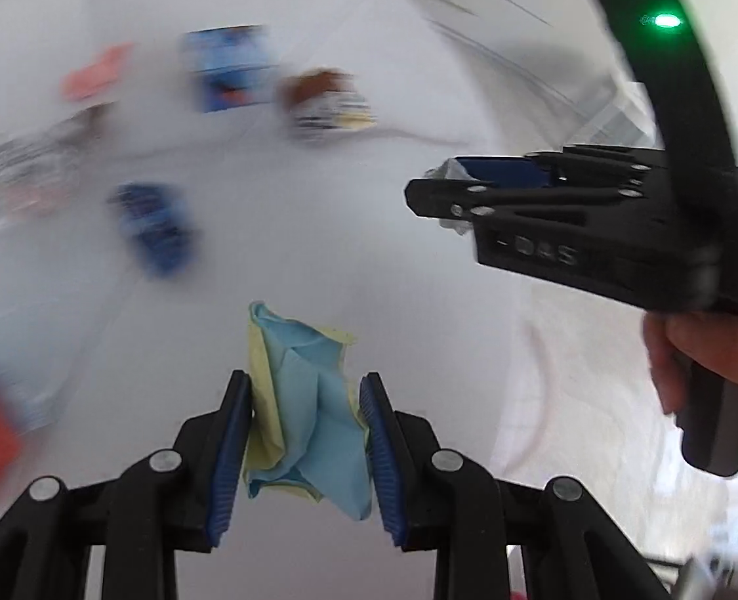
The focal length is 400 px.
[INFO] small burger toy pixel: Small burger toy not found.
[INFO] the spot at pixel <246, 29> camera distance (cm): 23.0
[INFO] crumpled blue-and-yellow paper wad (x, y): <308, 409>
[INFO] the spot at pixel <280, 207> z distance from camera (cm): 24.2
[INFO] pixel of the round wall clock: Not in the image.
